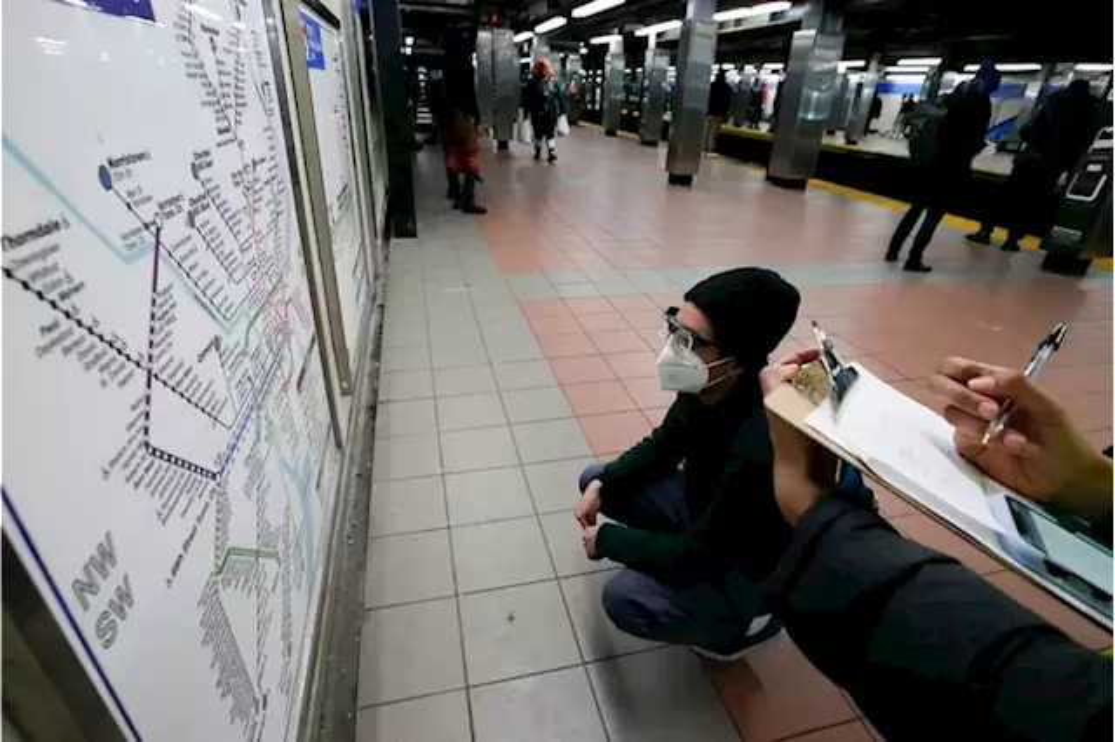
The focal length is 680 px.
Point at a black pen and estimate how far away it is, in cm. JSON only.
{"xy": [1030, 375], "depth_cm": 49.8}
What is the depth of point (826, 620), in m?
0.407
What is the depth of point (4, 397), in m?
0.264
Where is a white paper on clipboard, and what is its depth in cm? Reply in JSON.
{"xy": [906, 448], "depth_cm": 45.7}
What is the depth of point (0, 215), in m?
0.266
